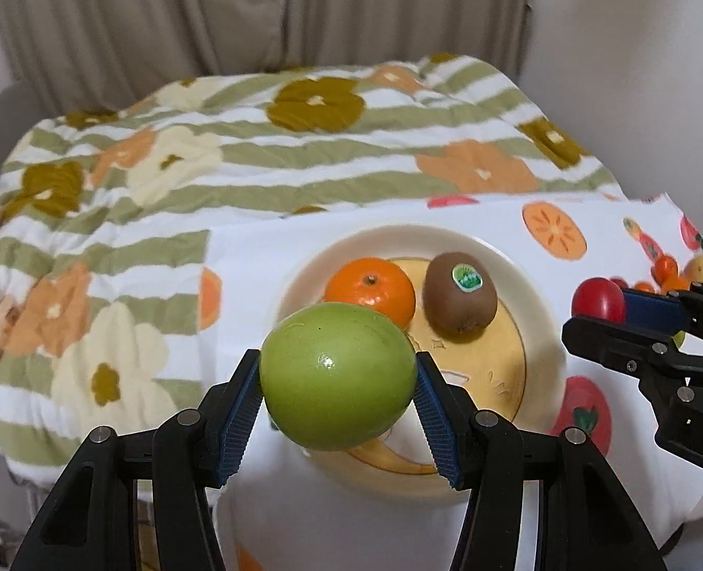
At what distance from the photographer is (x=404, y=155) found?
24.98 inches

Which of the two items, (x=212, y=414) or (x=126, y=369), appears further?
(x=126, y=369)

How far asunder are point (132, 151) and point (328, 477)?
0.865 meters

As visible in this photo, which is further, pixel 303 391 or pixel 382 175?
pixel 382 175

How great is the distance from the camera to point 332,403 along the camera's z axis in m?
0.083

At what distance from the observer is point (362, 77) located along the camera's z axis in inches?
35.24

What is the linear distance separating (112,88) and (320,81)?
0.887 meters

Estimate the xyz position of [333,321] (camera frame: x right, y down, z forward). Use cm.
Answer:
(-0.5, 1.1, 9.6)

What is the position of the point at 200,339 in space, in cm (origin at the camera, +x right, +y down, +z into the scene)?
(-10.8, 4.0, 20.8)

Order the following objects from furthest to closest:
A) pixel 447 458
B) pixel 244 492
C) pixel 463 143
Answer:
pixel 463 143
pixel 244 492
pixel 447 458

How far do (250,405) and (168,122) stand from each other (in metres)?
0.903

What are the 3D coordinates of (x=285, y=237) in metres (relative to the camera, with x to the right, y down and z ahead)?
(-0.058, -0.042, 0.275)

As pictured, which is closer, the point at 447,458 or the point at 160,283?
the point at 447,458

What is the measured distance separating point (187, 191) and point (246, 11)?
2.124 feet

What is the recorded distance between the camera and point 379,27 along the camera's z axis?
900mm

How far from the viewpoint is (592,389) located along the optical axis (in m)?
0.193

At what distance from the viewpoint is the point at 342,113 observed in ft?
2.296

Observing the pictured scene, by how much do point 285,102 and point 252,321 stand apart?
0.751 meters

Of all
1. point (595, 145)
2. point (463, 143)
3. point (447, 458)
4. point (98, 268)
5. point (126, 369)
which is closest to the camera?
point (447, 458)

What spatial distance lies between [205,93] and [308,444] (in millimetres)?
1071

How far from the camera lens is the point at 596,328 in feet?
0.329

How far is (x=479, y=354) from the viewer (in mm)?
208

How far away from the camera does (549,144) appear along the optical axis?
709mm
